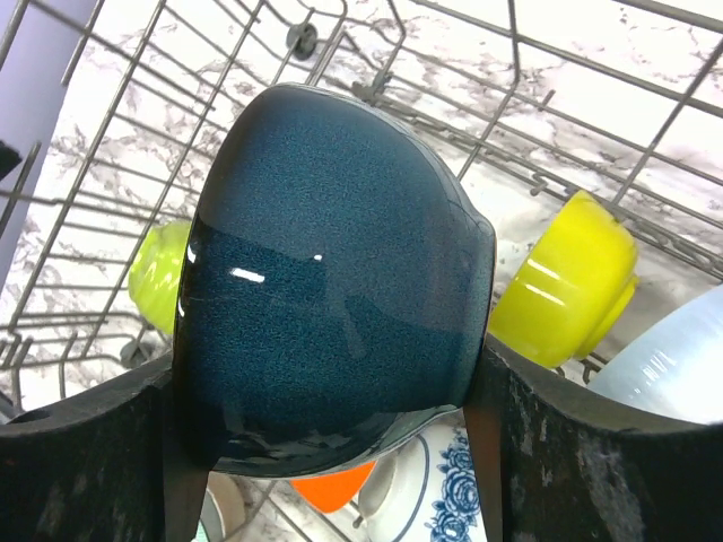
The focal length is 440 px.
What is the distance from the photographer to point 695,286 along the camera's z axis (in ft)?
1.063

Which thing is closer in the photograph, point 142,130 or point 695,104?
point 695,104

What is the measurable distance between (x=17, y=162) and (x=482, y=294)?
1.049 feet

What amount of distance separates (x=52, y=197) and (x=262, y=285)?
0.666 m

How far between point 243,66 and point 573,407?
52.4 cm

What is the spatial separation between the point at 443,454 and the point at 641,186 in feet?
0.846

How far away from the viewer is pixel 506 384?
0.095 metres

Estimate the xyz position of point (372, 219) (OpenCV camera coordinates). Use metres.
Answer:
(0.002, -0.012, 0.094)

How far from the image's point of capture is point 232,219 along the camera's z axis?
88mm

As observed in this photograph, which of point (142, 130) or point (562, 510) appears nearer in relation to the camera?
point (562, 510)

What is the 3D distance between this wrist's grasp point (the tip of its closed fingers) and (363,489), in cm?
18.0

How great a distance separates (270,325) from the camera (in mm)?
88

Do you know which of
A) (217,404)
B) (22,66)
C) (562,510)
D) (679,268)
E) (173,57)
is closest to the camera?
(562,510)

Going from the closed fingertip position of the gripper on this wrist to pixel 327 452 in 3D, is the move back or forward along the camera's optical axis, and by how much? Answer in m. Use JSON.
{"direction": "back", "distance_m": 0.050}

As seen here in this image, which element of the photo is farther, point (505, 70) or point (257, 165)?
point (505, 70)

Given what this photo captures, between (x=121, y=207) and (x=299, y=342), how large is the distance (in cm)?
55.6

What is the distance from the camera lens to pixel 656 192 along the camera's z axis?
1.108 feet

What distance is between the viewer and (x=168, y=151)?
52.9cm

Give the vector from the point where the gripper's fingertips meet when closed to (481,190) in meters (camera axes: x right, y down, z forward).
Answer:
(0.108, -0.093, 0.239)

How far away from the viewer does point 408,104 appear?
0.420m

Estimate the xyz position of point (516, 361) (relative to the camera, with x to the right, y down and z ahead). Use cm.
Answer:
(3.6, 2.1, 10.4)

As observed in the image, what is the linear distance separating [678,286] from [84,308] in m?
0.640

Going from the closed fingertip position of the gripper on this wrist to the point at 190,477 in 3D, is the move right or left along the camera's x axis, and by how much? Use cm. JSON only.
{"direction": "left", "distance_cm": 3.6}

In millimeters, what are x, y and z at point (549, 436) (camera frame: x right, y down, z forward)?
(30, 27, 73)

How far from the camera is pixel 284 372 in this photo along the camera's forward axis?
0.291ft

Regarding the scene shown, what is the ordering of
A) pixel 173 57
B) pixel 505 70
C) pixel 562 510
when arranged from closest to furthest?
1. pixel 562 510
2. pixel 505 70
3. pixel 173 57

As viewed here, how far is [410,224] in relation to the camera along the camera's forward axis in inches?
3.85
